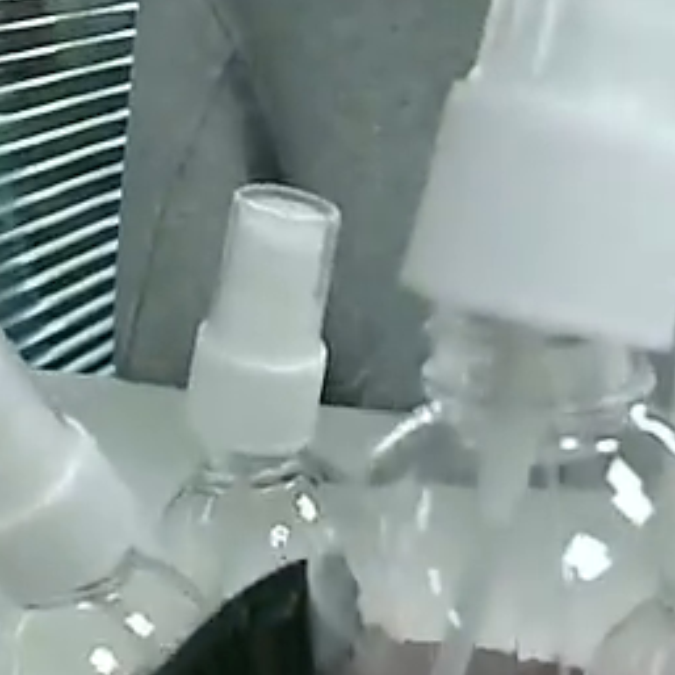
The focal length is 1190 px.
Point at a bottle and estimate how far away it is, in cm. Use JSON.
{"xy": [245, 518], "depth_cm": 20.8}
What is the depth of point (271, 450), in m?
0.207
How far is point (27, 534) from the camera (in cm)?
16.4
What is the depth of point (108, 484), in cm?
17.5
